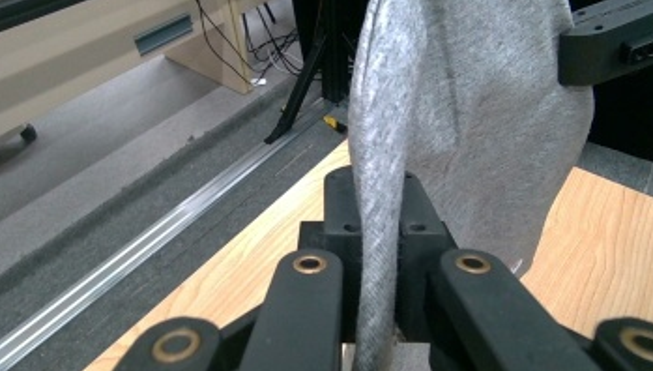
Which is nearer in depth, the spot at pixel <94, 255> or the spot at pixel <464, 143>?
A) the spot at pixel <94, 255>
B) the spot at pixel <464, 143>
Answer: B
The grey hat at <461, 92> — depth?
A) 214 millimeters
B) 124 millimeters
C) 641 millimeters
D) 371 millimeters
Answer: B
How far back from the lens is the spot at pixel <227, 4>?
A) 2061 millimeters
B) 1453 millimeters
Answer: B
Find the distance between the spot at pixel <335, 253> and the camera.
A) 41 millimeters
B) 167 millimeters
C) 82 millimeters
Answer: C
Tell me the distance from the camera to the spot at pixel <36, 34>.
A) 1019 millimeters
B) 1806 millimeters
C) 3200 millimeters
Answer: A
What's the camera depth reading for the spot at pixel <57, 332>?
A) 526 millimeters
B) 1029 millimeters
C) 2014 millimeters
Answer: B
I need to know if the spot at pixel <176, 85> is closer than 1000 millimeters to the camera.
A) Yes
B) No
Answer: B
